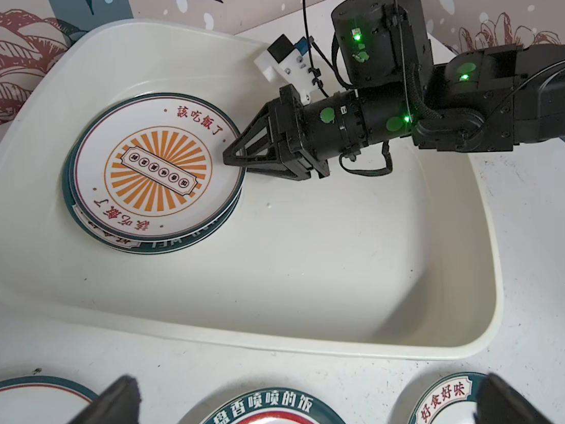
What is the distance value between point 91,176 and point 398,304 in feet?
1.181

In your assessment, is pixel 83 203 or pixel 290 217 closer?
pixel 83 203

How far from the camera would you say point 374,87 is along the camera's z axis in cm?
29.4

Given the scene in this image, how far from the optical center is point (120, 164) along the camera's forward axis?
15.59 inches

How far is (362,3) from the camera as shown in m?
0.265

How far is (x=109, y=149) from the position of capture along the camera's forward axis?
15.76 inches

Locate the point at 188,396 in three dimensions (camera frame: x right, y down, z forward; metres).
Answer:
(-0.082, 0.153, 0.324)

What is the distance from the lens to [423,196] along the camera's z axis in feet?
1.506

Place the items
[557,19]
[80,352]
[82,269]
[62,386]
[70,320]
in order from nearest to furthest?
[70,320]
[62,386]
[80,352]
[82,269]
[557,19]

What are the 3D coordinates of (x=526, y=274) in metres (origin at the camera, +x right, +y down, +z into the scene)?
(0.328, 0.078, 0.444)

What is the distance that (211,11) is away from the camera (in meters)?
0.528

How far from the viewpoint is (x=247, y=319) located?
1.176 feet

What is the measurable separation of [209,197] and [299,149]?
5.10 inches

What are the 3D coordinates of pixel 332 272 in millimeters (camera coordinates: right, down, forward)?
(58, 64, 397)

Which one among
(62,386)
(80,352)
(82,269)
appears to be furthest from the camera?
(82,269)

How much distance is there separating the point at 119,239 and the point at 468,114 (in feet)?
1.082

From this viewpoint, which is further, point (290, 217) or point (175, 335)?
point (290, 217)

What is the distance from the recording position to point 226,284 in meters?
0.372

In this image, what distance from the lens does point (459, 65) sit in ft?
0.924

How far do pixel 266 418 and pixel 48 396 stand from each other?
17.7cm

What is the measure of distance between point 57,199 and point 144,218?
88 millimetres

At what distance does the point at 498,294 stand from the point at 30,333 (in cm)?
42.8

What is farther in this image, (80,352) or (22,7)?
(22,7)
